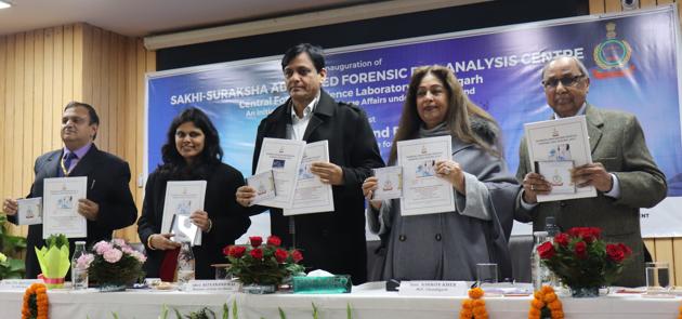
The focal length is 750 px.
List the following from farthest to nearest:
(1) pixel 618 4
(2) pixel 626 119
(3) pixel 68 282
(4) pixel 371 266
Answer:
1. (1) pixel 618 4
2. (4) pixel 371 266
3. (3) pixel 68 282
4. (2) pixel 626 119

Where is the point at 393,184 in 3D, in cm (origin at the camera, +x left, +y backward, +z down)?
(-21, -297, 10)

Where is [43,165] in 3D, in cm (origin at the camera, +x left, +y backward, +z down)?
(168, -426, 4)

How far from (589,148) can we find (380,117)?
11.1 feet

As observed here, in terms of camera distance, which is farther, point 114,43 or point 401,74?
point 114,43

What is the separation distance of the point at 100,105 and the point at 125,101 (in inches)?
14.1

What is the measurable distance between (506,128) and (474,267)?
2.75 m

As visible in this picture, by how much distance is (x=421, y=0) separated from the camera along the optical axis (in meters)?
5.92

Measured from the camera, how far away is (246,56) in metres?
6.64

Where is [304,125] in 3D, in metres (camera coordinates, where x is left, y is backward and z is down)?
(0.17, -3.62, -0.16)

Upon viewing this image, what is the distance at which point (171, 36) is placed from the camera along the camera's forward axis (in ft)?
22.3

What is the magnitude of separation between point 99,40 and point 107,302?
4.41 metres

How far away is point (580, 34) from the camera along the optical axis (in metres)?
5.29

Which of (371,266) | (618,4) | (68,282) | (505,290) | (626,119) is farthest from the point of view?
(618,4)

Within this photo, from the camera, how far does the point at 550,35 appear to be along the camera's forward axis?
5406mm

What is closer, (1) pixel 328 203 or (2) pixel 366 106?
(1) pixel 328 203

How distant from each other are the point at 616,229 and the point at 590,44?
106 inches

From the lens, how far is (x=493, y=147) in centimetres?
315

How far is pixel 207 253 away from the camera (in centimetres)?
365

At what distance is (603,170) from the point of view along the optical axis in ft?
8.75

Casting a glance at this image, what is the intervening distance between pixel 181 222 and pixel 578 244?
1.94m

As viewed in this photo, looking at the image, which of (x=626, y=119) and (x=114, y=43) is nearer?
(x=626, y=119)

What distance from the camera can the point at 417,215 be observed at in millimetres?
3061
